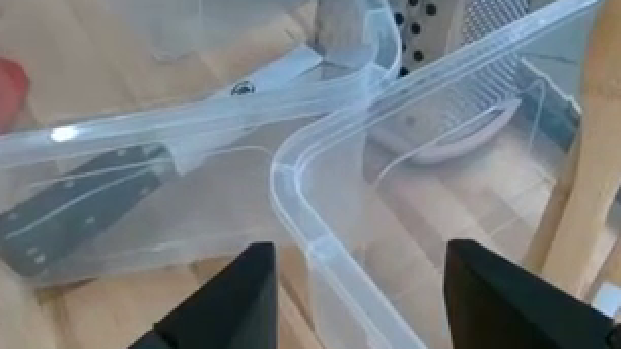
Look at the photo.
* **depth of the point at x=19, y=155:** 0.271 metres
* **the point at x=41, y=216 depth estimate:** 0.335 metres
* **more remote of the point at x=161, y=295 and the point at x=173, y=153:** the point at x=161, y=295
